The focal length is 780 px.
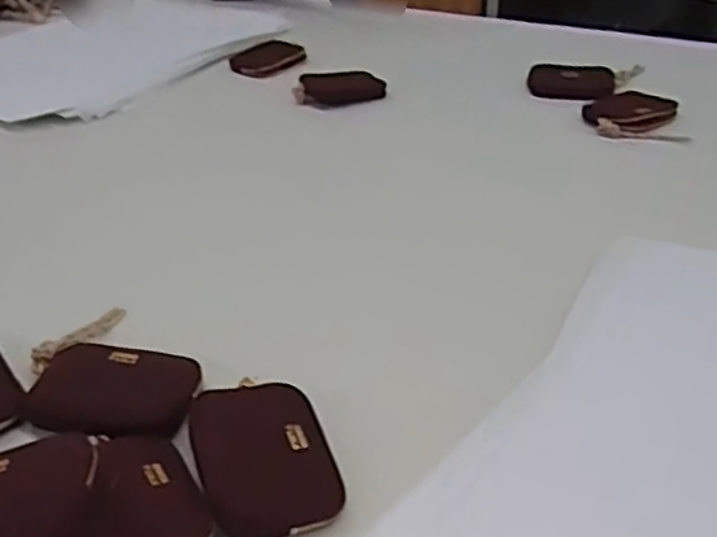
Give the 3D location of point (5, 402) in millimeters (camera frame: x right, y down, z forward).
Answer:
(-245, 94, 534)

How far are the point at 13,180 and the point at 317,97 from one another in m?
0.396

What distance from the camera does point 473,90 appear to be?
1.090 m

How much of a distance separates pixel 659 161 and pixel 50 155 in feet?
2.345

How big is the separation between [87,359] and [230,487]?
0.172 m

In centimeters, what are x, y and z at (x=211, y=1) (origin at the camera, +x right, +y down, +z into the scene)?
(-28.6, -51.7, 149.9)

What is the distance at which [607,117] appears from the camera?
94.2 centimetres

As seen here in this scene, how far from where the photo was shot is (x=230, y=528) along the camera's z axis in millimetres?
445

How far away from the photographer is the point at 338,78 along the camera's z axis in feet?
3.467

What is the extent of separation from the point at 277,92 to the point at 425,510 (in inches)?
28.55

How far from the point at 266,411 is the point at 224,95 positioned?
0.640 m

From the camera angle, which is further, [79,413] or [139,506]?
[79,413]

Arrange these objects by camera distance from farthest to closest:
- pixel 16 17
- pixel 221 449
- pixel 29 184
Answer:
pixel 16 17
pixel 29 184
pixel 221 449

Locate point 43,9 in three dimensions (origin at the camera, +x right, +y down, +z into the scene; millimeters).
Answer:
(-582, -479, 1420)

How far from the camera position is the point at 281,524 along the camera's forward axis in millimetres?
452

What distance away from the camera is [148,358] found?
22.31 inches

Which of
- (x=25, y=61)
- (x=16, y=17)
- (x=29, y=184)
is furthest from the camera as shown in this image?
(x=16, y=17)

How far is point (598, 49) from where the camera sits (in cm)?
120.1

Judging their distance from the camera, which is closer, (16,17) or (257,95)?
(257,95)

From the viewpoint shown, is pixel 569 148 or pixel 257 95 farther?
pixel 257 95

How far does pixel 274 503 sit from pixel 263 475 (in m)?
0.019

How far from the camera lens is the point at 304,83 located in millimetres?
1037

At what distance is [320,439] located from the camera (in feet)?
1.634
